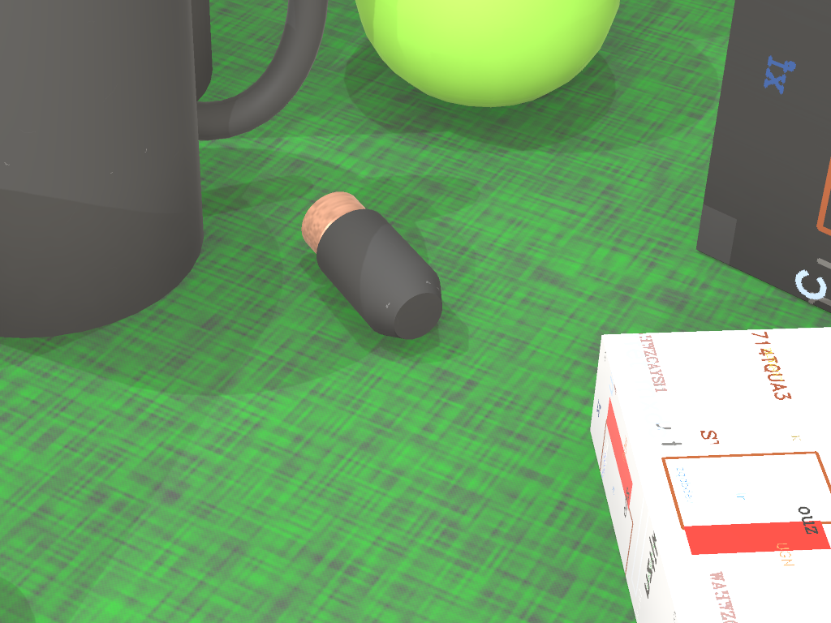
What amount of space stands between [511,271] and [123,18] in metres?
0.12

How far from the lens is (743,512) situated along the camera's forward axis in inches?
13.62

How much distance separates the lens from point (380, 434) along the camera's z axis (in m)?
0.40

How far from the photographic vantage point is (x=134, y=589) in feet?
1.20

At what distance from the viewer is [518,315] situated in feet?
1.44

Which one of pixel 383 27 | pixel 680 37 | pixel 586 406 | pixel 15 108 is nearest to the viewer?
pixel 15 108

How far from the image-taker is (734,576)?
33.3 centimetres

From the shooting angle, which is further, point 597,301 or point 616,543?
point 597,301

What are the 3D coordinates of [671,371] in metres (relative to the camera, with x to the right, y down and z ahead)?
(0.054, 0.013, 0.379)

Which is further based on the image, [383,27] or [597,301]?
[383,27]

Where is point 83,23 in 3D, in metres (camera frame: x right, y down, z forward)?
(-0.071, -0.062, 0.382)

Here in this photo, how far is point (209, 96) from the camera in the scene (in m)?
0.52

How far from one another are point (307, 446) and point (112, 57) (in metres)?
0.10

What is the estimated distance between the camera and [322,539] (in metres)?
0.38

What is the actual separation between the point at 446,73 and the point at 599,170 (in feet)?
0.16

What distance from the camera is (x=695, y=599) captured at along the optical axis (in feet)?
1.07

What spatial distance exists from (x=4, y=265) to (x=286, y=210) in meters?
0.09
